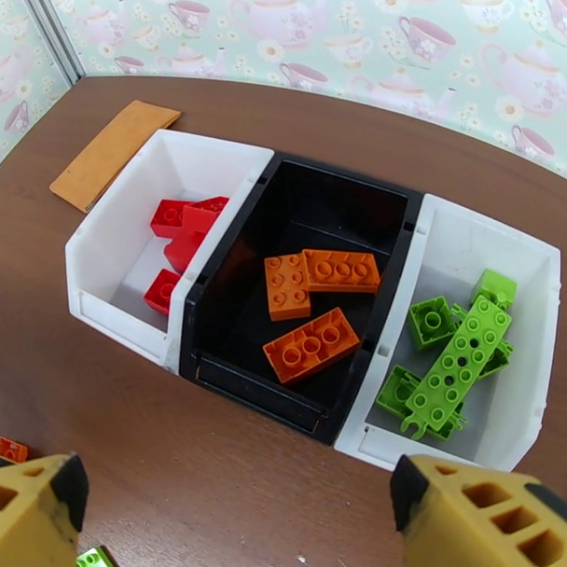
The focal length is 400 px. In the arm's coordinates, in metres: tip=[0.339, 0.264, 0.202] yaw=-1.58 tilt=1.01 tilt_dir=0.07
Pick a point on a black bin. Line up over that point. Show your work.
Black bin: at (345, 182)
Going straight down, the gripper lands at: (290, 489)
Offset right in the picture ~ 0.056 m
Offset up in the picture ~ 0.203 m
Picture right, in the arm's axes = (cos(yaw), sin(yaw)) = (cos(-1.58), sin(-1.58)) = (-0.009, -1.000)
Picture up, in the arm's axes = (-sin(yaw), cos(yaw)) = (1.000, -0.009)
Move = offset right * picture right + offset up * picture up = 0.056 * (-0.009, -1.000) + 0.203 * (1.000, -0.009) = (0.202, -0.058) m
Goal = tip + move = (0.339, 0.264) + (0.202, -0.058) = (0.541, 0.206) m
Length of the move = sqrt(0.202**2 + (-0.058)**2) = 0.210 m
Lined up to begin with (within 0.02 m)? 0.210 >= 0.02, so no
